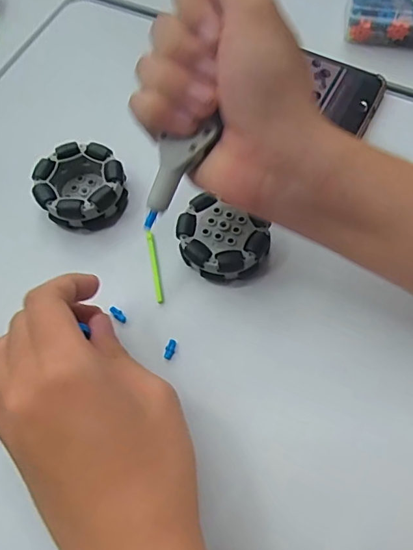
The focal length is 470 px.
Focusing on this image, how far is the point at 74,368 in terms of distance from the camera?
0.688 ft

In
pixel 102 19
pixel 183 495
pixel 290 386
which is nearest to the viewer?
pixel 183 495

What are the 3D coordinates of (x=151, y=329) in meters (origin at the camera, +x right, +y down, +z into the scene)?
(-0.035, 0.036, 0.304)

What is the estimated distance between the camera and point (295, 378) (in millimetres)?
288

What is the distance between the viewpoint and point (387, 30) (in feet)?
1.288

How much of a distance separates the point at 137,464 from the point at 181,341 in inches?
4.08

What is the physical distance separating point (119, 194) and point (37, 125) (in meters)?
0.311

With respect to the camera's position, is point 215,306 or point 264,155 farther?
point 215,306

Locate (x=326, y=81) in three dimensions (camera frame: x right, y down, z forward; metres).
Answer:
(0.099, -0.159, 0.381)

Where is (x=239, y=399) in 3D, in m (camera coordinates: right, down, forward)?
(0.021, 0.077, 0.284)

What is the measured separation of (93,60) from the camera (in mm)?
520

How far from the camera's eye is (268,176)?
232 mm

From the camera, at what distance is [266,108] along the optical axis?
217 millimetres

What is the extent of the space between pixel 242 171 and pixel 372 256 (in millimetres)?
83

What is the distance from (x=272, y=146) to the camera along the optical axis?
0.732ft

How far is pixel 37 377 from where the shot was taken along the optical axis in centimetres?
21.1

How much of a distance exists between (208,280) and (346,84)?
0.201 meters

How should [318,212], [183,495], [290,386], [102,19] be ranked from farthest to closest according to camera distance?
1. [102,19]
2. [290,386]
3. [318,212]
4. [183,495]

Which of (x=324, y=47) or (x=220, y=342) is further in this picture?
(x=324, y=47)

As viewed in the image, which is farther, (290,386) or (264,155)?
(290,386)

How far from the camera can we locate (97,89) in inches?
21.69

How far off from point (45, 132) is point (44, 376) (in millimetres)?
452

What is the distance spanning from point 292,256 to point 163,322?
9.8 centimetres
